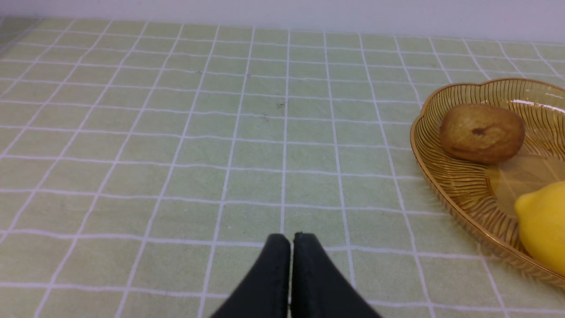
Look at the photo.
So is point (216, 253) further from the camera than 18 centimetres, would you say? yes
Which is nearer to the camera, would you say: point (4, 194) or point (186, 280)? point (186, 280)
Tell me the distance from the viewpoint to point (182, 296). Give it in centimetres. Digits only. 24.9
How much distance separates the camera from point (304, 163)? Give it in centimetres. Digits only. 34.9
